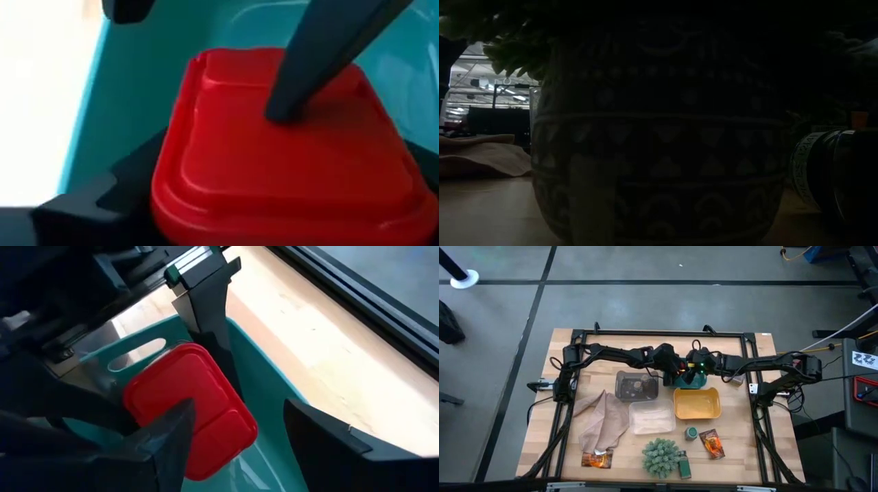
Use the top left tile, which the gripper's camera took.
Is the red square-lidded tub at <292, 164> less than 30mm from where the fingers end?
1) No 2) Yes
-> 1
